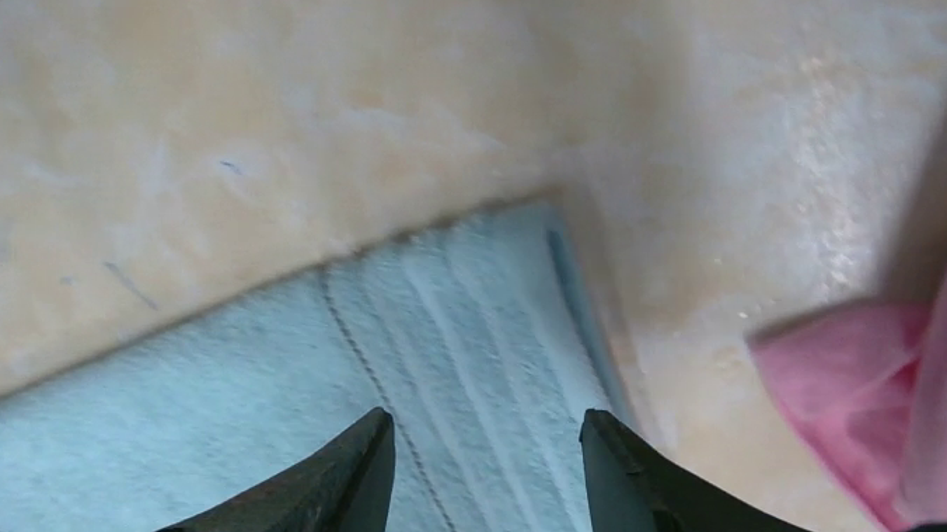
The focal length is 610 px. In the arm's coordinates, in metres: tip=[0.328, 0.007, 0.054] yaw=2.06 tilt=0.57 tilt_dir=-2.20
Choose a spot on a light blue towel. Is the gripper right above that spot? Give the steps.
Light blue towel: at (439, 328)
Going straight down, the gripper lands at: (528, 360)
Error right in the picture: about -0.028 m
Error up in the picture: about 0.008 m
Picture right, in the arm's axes = (cos(yaw), sin(yaw)) = (cos(2.06), sin(2.06)) = (-0.470, 0.883)
Picture up, in the arm's axes = (-sin(yaw), cos(yaw)) = (-0.883, -0.470)
Move = error right * picture right + error up * picture up = -0.028 * (-0.470, 0.883) + 0.008 * (-0.883, -0.470) = (0.006, -0.028) m
New position = tip + move = (0.328, 0.007) + (0.006, -0.028) = (0.334, -0.021) m
Distance to move = sqrt(0.006^2 + (-0.028)^2) = 0.029 m
Lined up (within 0.02 m)? 0.029 >= 0.02, so no
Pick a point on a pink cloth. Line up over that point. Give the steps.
Pink cloth: at (937, 401)
Going straight down, the gripper lands at: (528, 360)
Error right in the picture: about 0.097 m
Error up in the picture: about 0.015 m (as if seen from straight overhead; perspective puts the point's pixel below the landing spot)
Picture right, in the arm's axes = (cos(yaw), sin(yaw)) = (cos(2.06), sin(2.06)) = (-0.470, 0.883)
Picture up, in the arm's axes = (-sin(yaw), cos(yaw)) = (-0.883, -0.470)
Move = error right * picture right + error up * picture up = 0.097 * (-0.470, 0.883) + 0.015 * (-0.883, -0.470) = (-0.059, 0.079) m
New position = tip + move = (0.328, 0.007) + (-0.059, 0.079) = (0.269, 0.086) m
Distance to move = sqrt((-0.059)^2 + 0.079^2) = 0.099 m
Already lined up (within 0.02 m)? 0.099 >= 0.02, so no
